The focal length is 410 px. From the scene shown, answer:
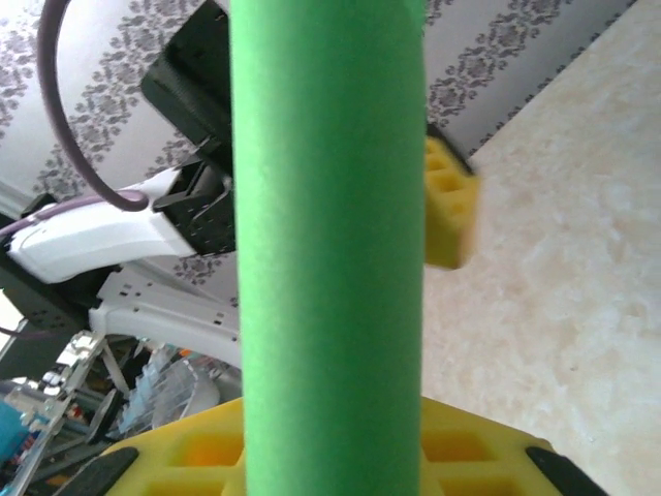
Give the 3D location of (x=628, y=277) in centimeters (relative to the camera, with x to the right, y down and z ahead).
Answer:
(25.9, 2.2, 35.0)

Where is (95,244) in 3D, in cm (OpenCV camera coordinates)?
(-20.0, -0.7, 34.4)

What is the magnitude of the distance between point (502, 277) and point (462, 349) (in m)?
0.094

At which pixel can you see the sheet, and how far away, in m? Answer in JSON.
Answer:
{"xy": [331, 258], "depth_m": 0.046}

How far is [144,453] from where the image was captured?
6.3cm

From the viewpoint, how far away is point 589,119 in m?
0.484

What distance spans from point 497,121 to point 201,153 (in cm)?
56.9

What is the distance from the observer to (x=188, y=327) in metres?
0.433

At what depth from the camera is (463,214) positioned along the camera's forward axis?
0.457 feet

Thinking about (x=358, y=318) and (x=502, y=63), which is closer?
(x=358, y=318)

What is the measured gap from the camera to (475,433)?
70mm

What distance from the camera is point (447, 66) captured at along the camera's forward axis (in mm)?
627

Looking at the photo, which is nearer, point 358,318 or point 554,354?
point 358,318

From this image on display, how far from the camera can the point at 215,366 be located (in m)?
0.685

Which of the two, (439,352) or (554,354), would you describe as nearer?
(554,354)

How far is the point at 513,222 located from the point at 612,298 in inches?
6.32

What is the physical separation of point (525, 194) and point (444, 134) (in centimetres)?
37.9

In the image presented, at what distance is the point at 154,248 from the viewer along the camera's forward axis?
33.4 centimetres
